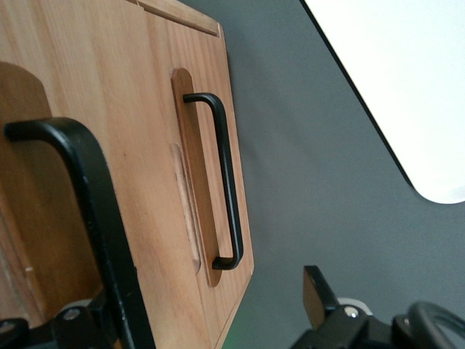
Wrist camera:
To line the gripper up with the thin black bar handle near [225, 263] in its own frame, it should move 0.1 centimeters left and 4.9 centimeters down.
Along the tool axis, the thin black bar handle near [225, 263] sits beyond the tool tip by 11.4 centimeters.
